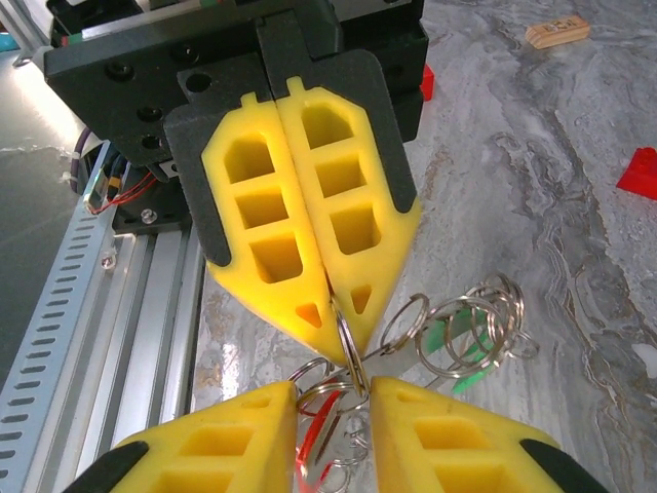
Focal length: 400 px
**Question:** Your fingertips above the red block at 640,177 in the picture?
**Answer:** No.

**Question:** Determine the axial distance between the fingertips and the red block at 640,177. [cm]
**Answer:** 23.3 centimetres.

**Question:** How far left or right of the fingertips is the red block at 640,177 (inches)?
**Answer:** 9.5 inches right.

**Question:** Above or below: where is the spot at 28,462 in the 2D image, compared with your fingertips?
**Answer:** Below.

